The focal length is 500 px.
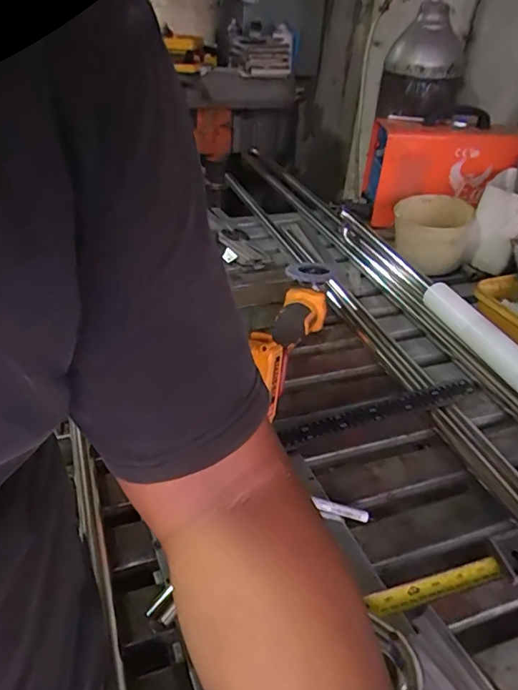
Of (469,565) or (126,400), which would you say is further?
(469,565)

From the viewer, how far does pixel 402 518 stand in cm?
56.8

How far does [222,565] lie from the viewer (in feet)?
0.881

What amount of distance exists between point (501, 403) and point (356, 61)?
5.976 ft

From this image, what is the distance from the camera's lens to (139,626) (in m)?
0.472

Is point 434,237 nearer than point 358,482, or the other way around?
point 358,482

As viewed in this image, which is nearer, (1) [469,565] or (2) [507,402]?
(1) [469,565]

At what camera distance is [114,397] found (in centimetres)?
26.5

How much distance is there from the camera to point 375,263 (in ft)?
3.490

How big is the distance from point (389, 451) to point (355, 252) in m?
0.578

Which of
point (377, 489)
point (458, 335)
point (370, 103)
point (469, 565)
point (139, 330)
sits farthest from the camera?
point (370, 103)

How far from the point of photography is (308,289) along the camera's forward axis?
871 mm

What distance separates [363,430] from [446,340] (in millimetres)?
279

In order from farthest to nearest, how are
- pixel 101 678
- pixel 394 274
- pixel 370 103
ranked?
pixel 370 103 > pixel 394 274 > pixel 101 678

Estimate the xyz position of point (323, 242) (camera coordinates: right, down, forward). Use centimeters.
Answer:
(15.4, -24.7, 121.1)

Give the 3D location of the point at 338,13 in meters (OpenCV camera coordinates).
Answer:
(0.328, -1.378, 2.082)

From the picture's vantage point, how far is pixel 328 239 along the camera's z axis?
1207 mm

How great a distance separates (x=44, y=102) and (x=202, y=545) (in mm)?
226

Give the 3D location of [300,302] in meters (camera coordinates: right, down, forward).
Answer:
(0.069, -0.070, 0.833)

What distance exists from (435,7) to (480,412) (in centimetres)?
102.1

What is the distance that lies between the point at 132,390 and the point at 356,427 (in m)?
0.449

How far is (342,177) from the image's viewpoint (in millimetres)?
2330

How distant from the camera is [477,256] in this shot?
115.4 centimetres
